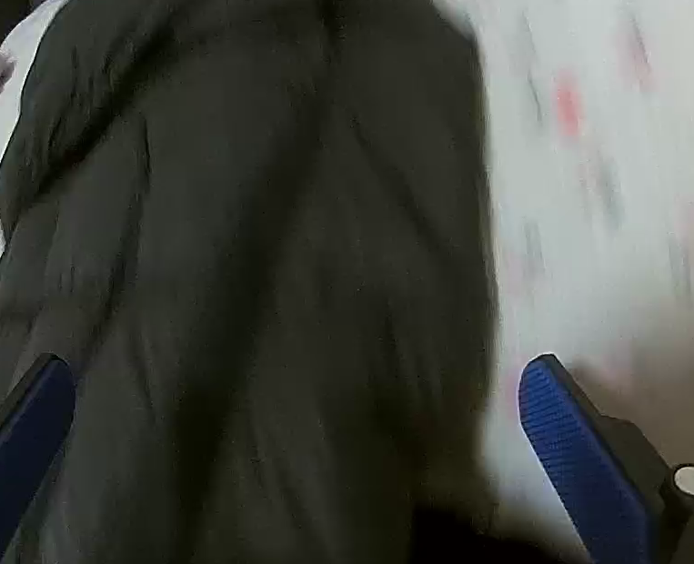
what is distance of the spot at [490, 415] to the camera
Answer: approximately 170 mm
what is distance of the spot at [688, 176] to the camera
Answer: approximately 133 mm
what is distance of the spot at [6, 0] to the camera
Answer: approximately 807 mm
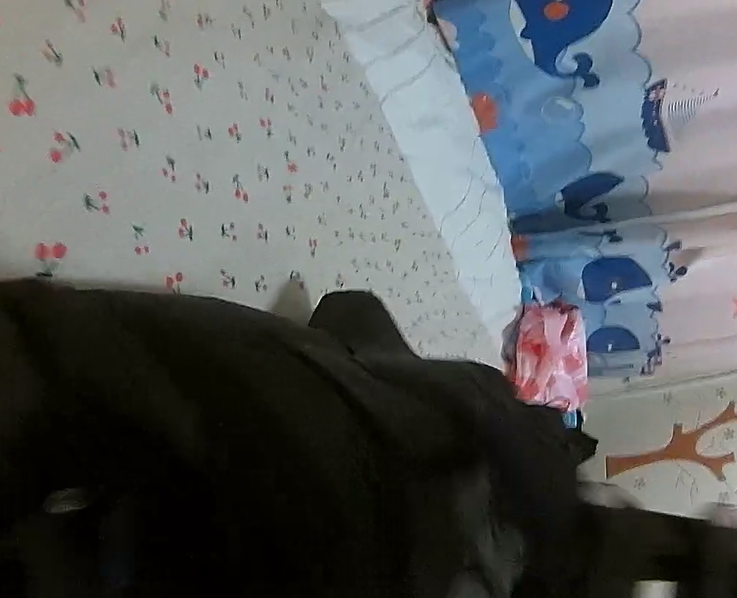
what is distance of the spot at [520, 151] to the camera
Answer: approximately 1031 mm
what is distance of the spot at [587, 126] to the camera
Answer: approximately 948 mm
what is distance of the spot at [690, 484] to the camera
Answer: approximately 1400 mm
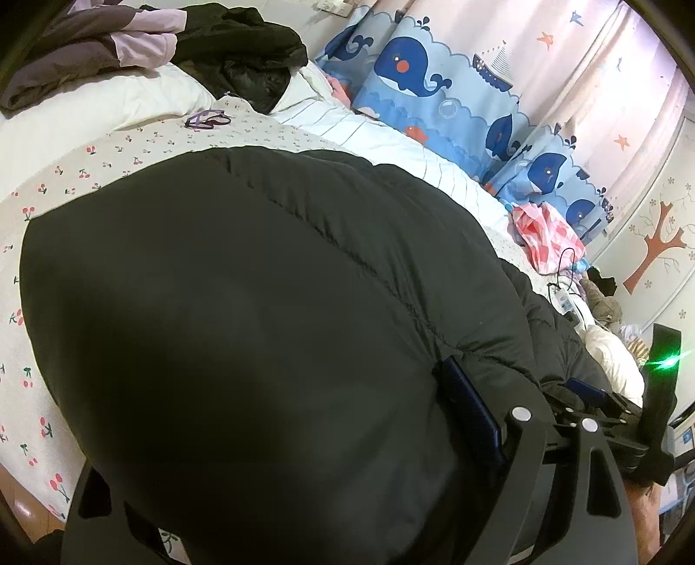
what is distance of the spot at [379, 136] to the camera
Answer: approximately 741 mm
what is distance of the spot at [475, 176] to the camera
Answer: approximately 1021 mm
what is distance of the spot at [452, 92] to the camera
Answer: approximately 773 mm
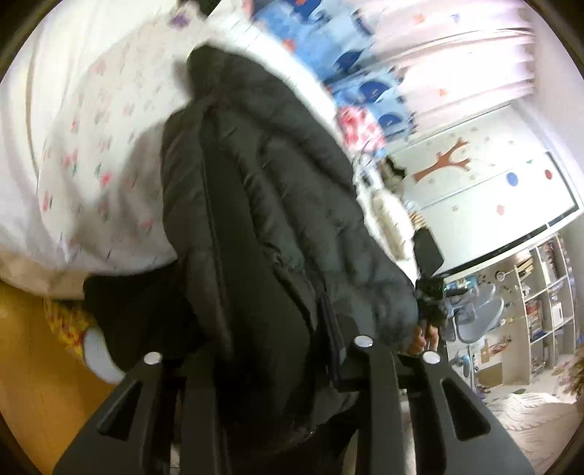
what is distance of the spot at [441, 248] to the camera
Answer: approximately 1541 mm
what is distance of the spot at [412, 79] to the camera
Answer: approximately 1028 mm
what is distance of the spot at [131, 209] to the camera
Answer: approximately 164 mm
